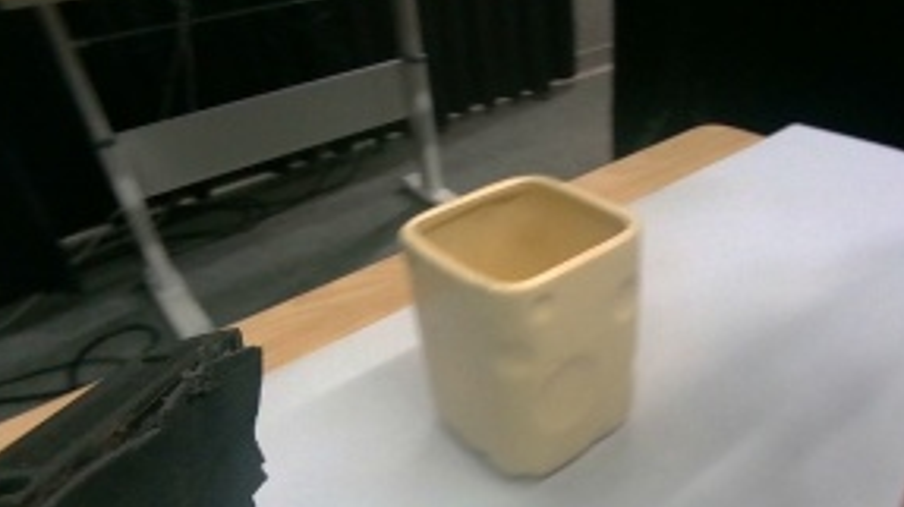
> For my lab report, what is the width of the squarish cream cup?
0.099 metres.
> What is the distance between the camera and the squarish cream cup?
0.262 metres.
